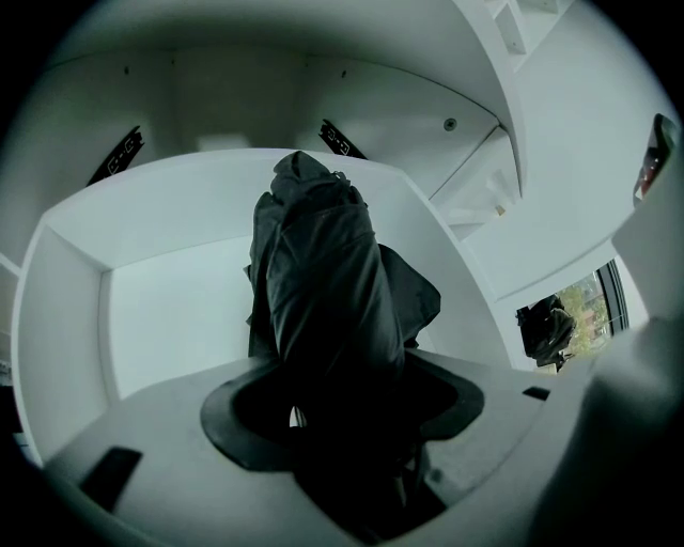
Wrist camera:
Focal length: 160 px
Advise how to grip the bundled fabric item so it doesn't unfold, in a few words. Grip it firmly around its folds.
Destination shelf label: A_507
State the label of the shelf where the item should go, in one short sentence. The item should go to shelf A_507.
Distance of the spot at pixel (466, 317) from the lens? 0.132 m.
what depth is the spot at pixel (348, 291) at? 0.080 m.
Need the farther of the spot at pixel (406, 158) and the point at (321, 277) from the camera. The spot at pixel (406, 158).
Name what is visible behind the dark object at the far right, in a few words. A window with greenery outside.
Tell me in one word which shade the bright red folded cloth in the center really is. Black
